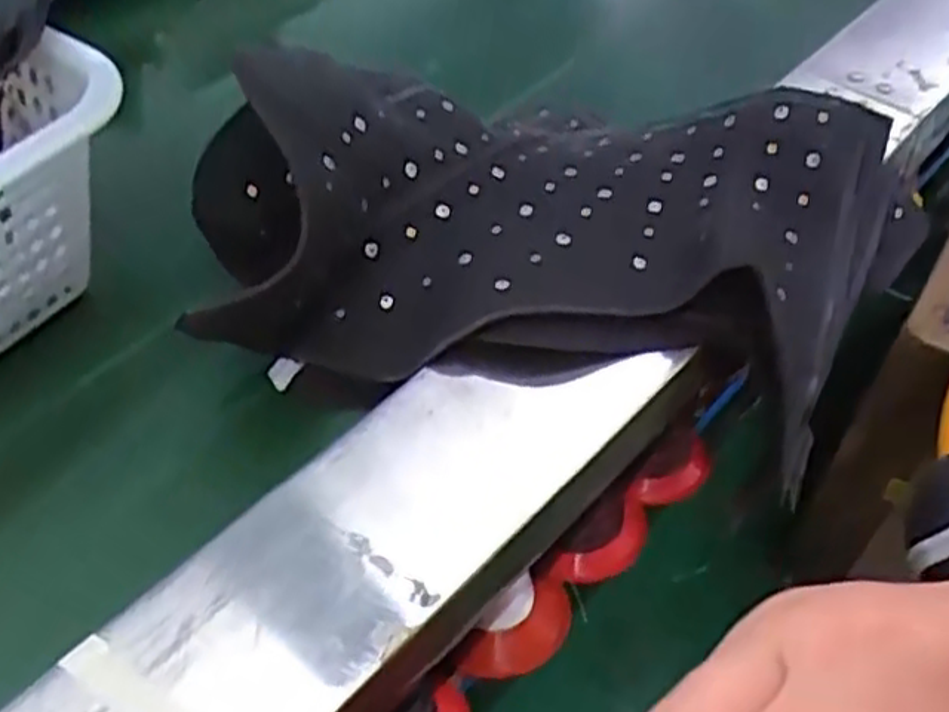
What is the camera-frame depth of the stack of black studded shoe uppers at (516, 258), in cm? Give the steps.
Edges: (235, 53), (918, 249)
Real span across the line of sight ≈ 35.5 cm
Span in the image = √((918 − 235)² + (249 − 53)²) = 711 px
Focal length ≈ 950 px
Depth = focal length × real span / span in the image = 950 × 35.5 / 711 = 47.4 cm
